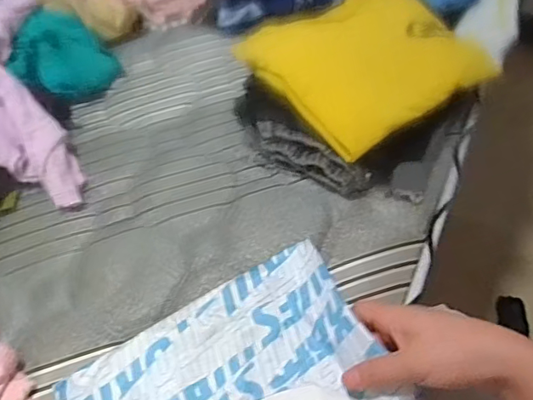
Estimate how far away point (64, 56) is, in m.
0.699
